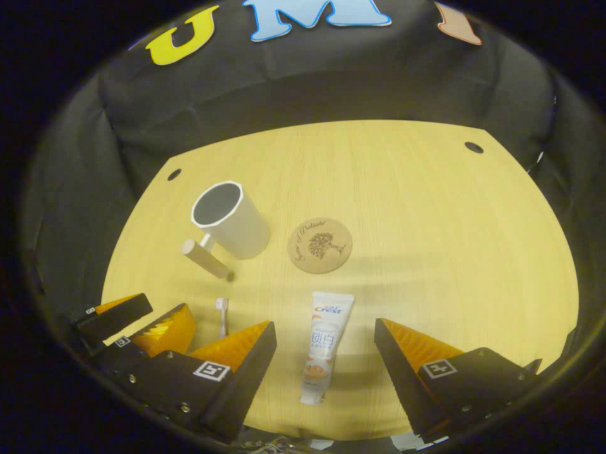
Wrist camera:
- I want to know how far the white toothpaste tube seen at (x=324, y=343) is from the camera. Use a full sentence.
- The estimated depth of the white toothpaste tube seen at (x=324, y=343) from the camera is 188mm.
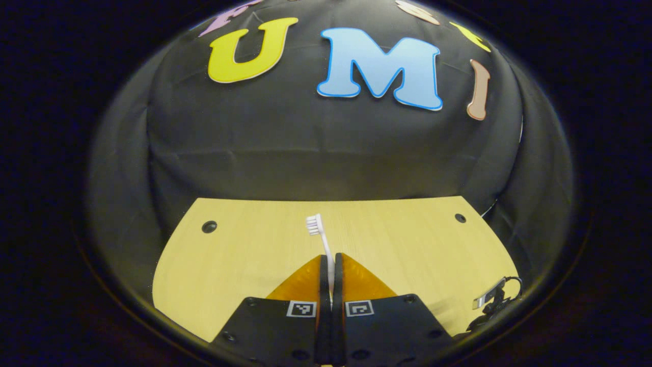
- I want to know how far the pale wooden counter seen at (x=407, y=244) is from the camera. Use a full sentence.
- The estimated depth of the pale wooden counter seen at (x=407, y=244) from the camera is 379mm.
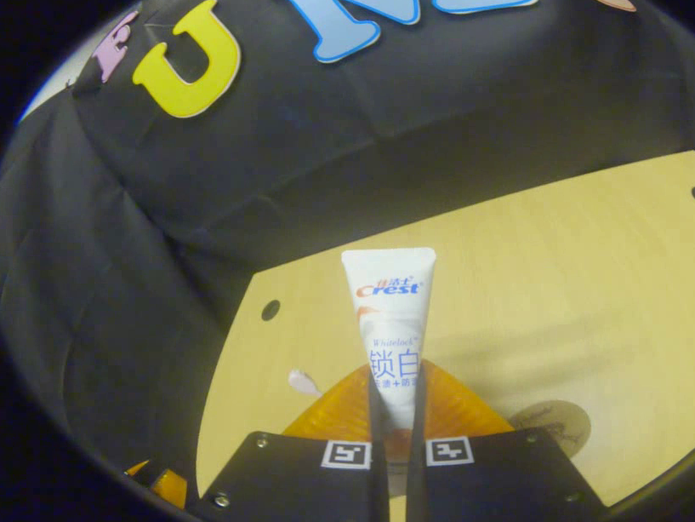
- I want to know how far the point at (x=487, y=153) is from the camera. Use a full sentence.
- The estimated depth of the point at (x=487, y=153) from the camera is 391mm.
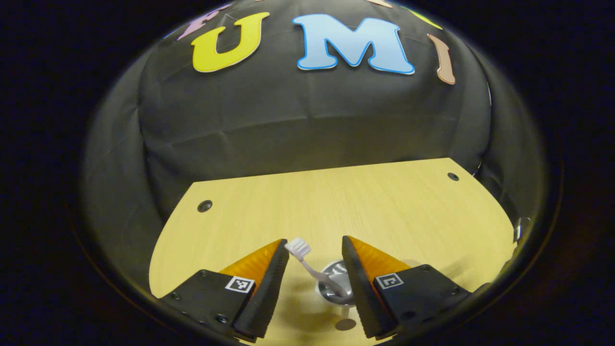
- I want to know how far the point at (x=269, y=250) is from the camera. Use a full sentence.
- The estimated depth of the point at (x=269, y=250) from the camera is 114mm.
